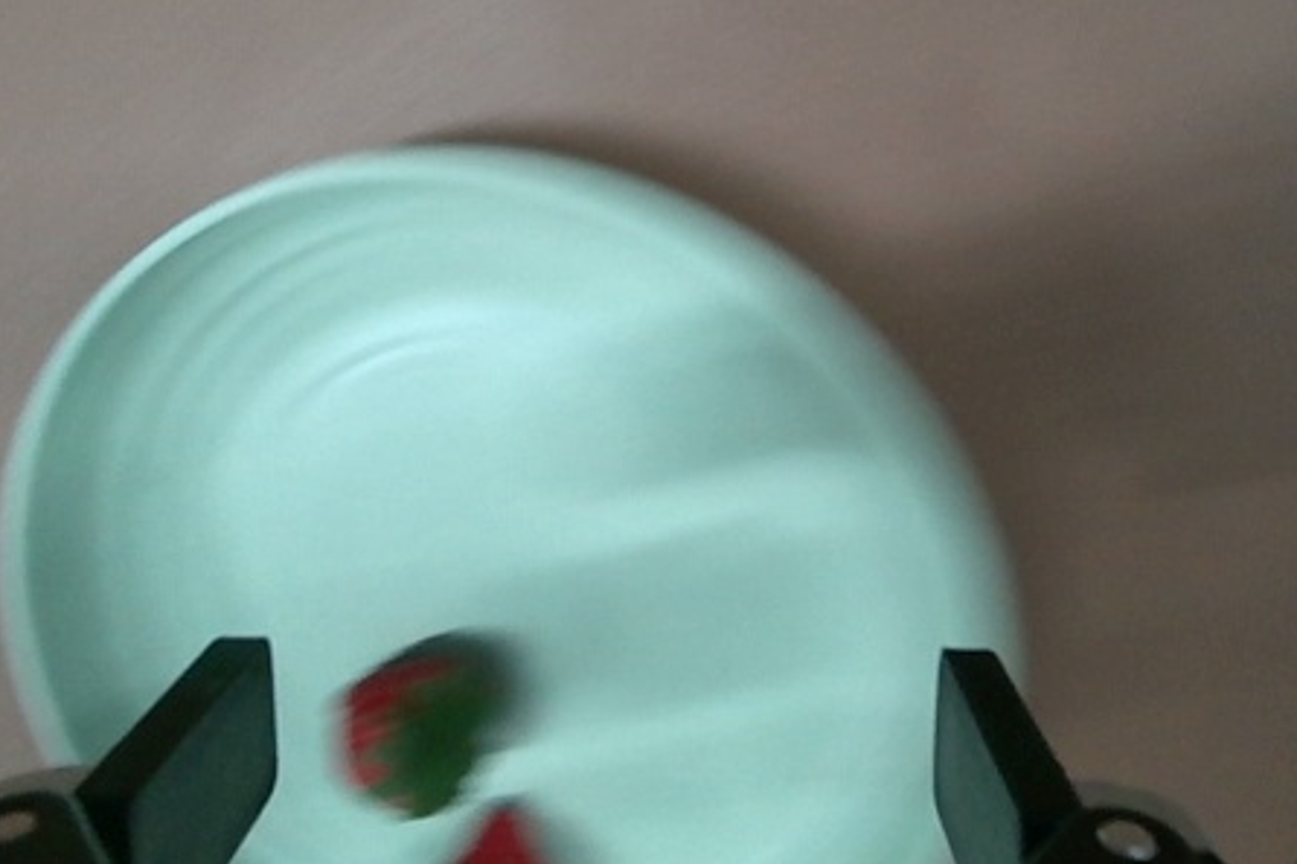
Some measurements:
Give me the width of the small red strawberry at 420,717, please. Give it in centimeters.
2.9 cm.
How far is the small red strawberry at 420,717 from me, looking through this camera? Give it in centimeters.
23.5 cm.
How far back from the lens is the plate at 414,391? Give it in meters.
0.224 m.
